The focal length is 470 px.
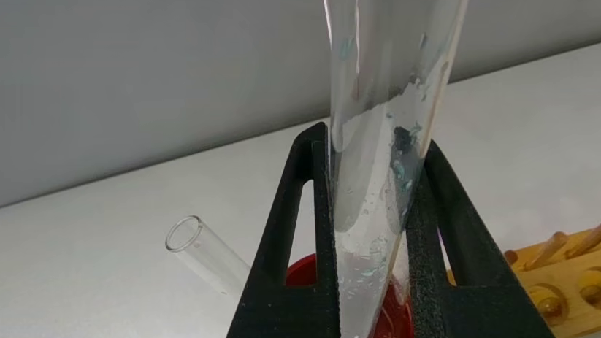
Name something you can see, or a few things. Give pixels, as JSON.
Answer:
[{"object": "emptied test tube", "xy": [395, 81]}, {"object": "dark red cup", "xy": [388, 335]}]

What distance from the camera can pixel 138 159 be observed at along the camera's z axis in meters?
0.41

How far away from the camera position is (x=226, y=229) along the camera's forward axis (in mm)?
377

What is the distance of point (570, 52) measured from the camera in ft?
1.30

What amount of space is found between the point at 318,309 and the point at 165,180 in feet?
1.16

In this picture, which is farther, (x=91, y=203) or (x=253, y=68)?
(x=91, y=203)

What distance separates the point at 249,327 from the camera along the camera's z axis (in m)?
0.07

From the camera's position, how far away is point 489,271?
0.268ft

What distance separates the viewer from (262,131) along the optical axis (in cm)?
41.8

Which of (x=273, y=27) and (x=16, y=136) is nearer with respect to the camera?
(x=273, y=27)

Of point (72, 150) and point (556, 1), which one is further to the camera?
point (72, 150)

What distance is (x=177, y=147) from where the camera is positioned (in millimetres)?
413

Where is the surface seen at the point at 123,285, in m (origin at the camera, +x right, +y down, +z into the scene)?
(-0.136, 0.090, 0.373)

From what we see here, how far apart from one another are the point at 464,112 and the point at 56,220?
14.10 inches

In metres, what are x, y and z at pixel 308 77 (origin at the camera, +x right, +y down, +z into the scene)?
(0.007, -0.073, 0.373)

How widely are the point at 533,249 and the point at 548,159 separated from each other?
4.27 inches

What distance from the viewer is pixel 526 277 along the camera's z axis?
239 mm

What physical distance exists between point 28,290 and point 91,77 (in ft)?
0.61
